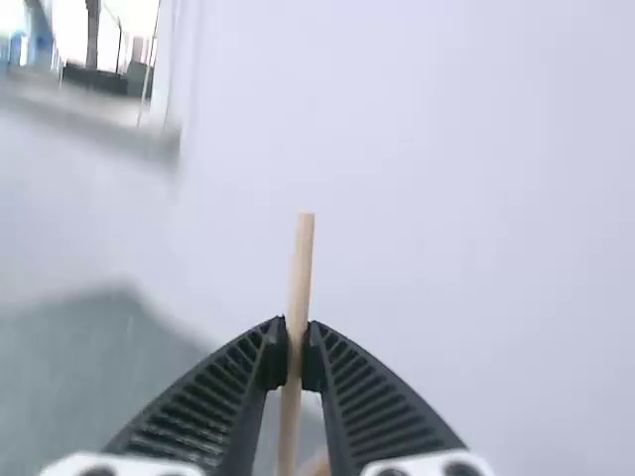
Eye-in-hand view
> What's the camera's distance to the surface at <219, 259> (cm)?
59.5
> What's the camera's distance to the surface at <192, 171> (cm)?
59.7
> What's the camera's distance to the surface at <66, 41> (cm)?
71.8
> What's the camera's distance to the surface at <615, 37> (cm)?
35.4
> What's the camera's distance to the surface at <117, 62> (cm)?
66.4
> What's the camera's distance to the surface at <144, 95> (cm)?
64.2
